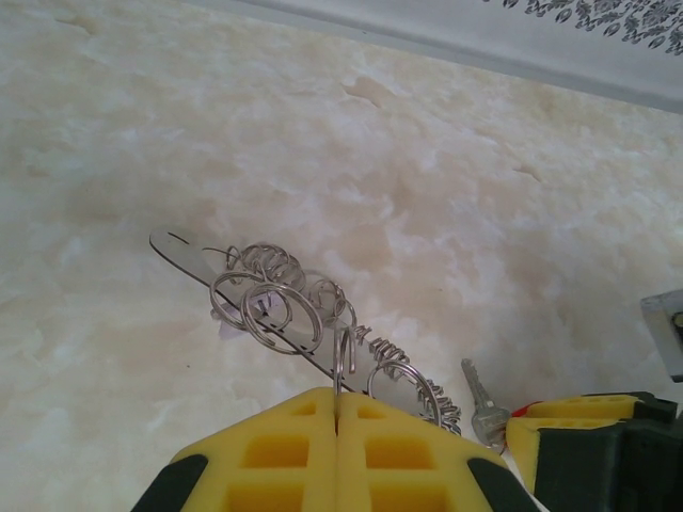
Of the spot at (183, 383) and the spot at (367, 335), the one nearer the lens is the spot at (183, 383).
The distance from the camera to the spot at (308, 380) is 9.7 inches.
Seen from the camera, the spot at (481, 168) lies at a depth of 13.8 inches.
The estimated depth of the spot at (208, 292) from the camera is 9.8 inches.
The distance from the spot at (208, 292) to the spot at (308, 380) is 3.1 inches.
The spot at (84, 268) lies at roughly 9.2 inches from the camera.
